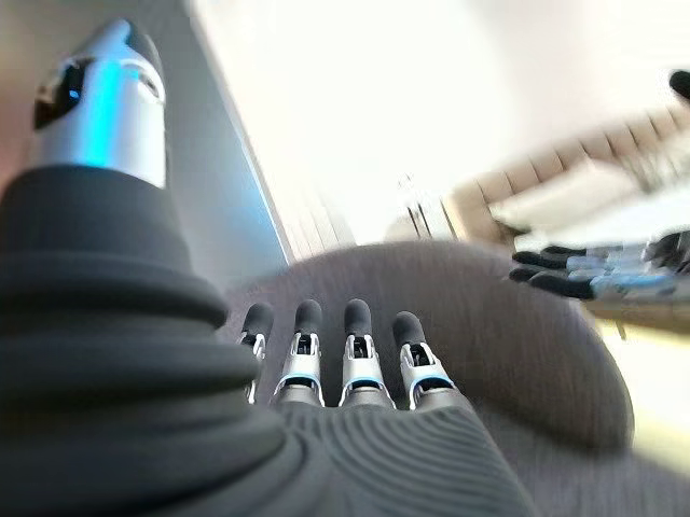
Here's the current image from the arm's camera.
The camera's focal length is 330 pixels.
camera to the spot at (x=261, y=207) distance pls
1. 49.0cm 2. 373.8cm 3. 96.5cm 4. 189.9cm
3. 96.5cm
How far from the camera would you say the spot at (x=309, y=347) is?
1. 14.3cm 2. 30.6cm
1. 14.3cm
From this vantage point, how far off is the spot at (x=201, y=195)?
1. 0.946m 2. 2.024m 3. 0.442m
1. 0.946m
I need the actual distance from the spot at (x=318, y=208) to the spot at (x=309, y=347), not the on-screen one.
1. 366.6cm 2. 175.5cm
2. 175.5cm
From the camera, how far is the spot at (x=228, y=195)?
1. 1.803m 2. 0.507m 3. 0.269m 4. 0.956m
4. 0.956m
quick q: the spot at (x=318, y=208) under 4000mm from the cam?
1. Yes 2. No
1. Yes
